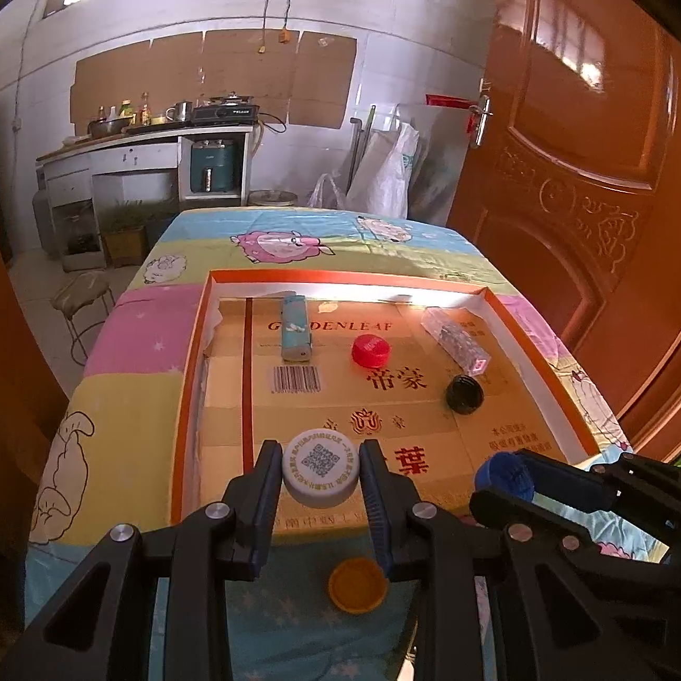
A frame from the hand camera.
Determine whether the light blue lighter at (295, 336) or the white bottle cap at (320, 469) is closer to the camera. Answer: white bottle cap
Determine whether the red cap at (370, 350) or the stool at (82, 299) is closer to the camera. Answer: red cap
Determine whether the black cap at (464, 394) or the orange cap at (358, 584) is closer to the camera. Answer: orange cap
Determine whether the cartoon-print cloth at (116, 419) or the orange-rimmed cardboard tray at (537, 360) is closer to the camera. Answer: cartoon-print cloth
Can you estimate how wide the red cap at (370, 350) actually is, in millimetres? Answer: 31
